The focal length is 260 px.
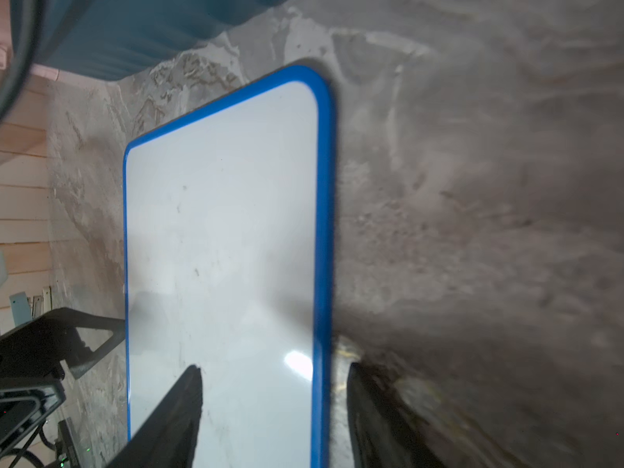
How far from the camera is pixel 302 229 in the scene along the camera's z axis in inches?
4.47

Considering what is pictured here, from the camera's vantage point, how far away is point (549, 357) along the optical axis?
7.4cm

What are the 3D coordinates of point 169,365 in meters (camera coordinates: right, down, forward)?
(-0.111, 0.095, 0.190)

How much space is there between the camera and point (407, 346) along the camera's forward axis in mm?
92

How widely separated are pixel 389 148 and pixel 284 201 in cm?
4.8

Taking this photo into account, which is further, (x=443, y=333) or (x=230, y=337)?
(x=230, y=337)

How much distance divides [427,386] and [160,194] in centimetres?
19.5

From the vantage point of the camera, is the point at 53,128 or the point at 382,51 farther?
the point at 53,128

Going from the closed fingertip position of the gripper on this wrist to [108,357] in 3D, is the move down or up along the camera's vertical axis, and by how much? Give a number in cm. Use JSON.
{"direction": "down", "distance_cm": 8.7}

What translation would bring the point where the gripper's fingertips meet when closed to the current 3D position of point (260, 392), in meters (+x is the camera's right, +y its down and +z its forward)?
(-0.014, 0.027, 0.039)

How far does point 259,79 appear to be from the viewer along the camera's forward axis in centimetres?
12.5

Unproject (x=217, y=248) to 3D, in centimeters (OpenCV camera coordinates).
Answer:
(-5.6, 0.8, 14.8)

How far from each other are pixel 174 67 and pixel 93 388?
1.321ft

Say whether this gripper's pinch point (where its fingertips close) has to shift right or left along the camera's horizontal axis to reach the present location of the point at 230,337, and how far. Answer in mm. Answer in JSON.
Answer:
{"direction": "left", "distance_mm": 34}

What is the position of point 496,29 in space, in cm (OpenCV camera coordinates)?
(4.8, -5.0, 7.6)

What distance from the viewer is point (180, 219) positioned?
0.170 metres

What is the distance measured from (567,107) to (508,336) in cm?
5.4

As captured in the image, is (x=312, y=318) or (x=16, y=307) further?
(x=16, y=307)

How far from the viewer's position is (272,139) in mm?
121

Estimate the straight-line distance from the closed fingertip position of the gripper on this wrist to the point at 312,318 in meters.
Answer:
0.027

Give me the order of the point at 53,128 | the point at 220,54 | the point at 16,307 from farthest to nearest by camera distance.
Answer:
the point at 16,307 → the point at 53,128 → the point at 220,54

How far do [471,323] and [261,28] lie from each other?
0.140m

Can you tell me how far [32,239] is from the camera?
20.00 inches

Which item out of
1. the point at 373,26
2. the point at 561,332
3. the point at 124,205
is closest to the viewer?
the point at 561,332

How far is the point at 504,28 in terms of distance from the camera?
0.246 ft

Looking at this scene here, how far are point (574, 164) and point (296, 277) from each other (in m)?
0.089

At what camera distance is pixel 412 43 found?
87mm
